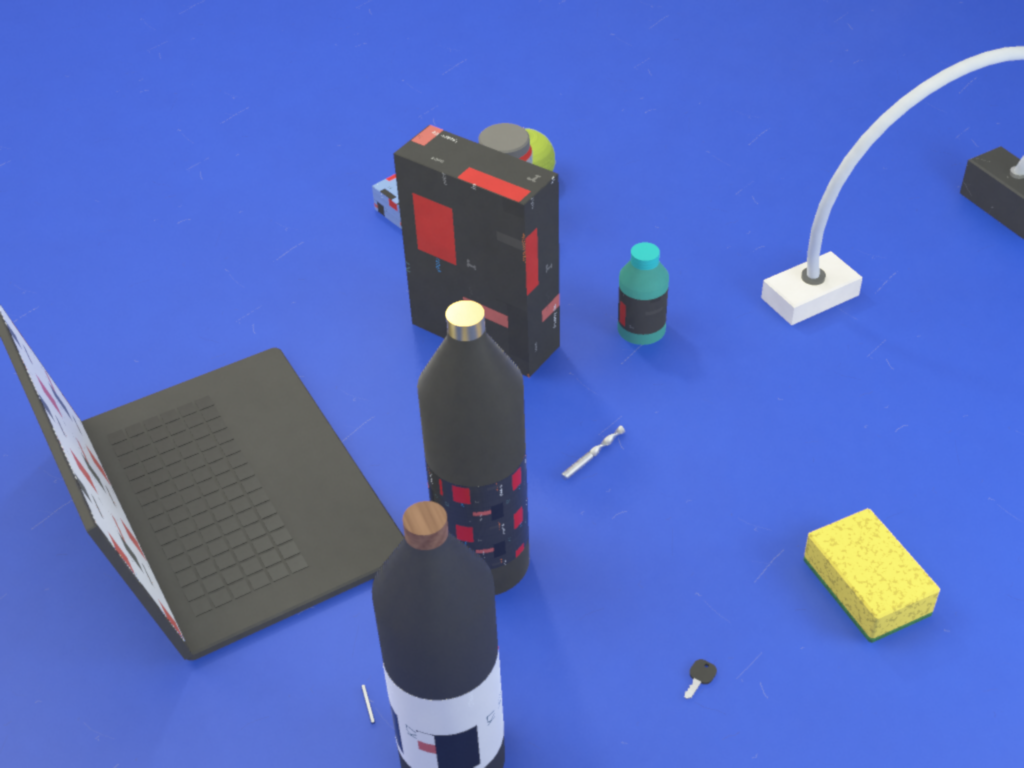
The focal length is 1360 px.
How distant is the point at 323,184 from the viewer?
5.641 feet

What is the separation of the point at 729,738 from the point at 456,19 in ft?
4.000

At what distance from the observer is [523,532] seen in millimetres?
1231

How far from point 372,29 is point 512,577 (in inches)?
40.48

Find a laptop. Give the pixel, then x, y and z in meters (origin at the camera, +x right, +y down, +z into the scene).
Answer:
(216, 496), at (-0.290, 0.110, 1.338)

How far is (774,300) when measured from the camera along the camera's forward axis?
151.6cm

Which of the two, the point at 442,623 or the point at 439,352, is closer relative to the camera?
the point at 442,623

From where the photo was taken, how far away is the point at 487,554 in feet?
3.983

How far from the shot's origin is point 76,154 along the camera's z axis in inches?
70.19

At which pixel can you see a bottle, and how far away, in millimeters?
[477,443], 1112 millimeters

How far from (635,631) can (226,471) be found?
44.0cm

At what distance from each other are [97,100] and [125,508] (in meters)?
0.769

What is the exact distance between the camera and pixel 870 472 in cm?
135.1

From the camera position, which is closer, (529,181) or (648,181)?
(529,181)

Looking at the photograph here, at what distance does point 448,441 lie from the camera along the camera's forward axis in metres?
1.116

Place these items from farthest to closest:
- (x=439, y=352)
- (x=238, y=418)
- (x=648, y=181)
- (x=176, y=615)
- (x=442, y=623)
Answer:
1. (x=648, y=181)
2. (x=238, y=418)
3. (x=176, y=615)
4. (x=439, y=352)
5. (x=442, y=623)

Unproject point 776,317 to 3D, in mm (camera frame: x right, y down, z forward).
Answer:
(294, -74, 1517)

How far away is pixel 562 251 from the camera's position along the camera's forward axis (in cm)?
161.0

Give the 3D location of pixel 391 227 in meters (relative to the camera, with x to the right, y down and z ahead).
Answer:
(-0.146, -0.190, 1.653)
